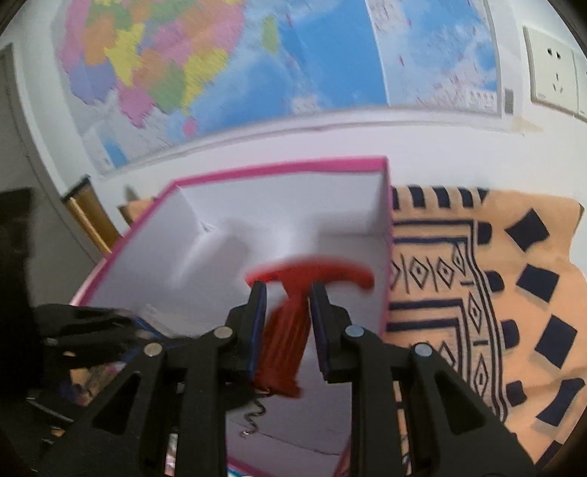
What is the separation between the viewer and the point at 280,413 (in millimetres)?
158

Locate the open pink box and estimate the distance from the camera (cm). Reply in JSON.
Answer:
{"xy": [280, 167], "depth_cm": 23.0}

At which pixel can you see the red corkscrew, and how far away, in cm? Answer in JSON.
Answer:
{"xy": [292, 317], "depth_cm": 10.9}

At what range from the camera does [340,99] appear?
20.7 cm

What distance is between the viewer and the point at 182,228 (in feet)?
1.071

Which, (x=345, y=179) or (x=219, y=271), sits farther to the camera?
(x=219, y=271)

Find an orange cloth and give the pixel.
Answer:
(503, 295)

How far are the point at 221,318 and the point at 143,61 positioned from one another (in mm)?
397

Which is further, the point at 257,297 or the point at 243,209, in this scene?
the point at 243,209

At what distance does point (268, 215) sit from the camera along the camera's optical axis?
0.955 feet

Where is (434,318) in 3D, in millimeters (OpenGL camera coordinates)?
(134, -76, -181)

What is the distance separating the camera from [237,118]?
0.263m

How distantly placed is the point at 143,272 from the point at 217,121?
0.748 ft

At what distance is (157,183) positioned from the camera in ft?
1.407

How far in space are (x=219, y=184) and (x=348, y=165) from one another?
162mm

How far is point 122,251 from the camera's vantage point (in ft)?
0.763

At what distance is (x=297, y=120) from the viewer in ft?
0.790

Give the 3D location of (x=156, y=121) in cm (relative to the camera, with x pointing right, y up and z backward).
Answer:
(-23.2, 19.7, -30.7)

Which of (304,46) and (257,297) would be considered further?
(304,46)

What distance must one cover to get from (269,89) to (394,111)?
0.457 ft
